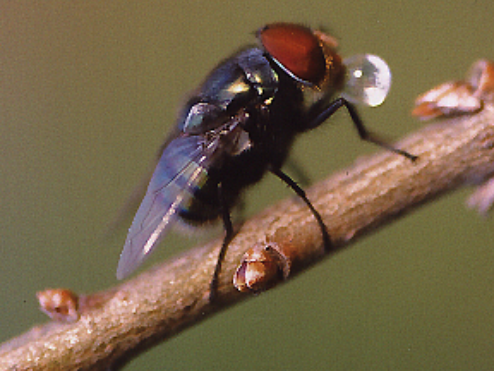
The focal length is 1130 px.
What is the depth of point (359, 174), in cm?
3.0
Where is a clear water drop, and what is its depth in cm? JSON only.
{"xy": [366, 79], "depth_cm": 3.3}
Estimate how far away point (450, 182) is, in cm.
3.0
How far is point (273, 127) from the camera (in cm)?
3.5
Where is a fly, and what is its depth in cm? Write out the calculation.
Location: (251, 133)
Edges: (117, 270), (378, 57)
Size in pixels = sqrt((378 - 117)^2 + (270 - 57)^2) = 337 px
Physical size ≈ 1.0 cm
Depth = focal length * physical size / size in pixels = 1130 * 1.0 / 337 = 3.4 cm
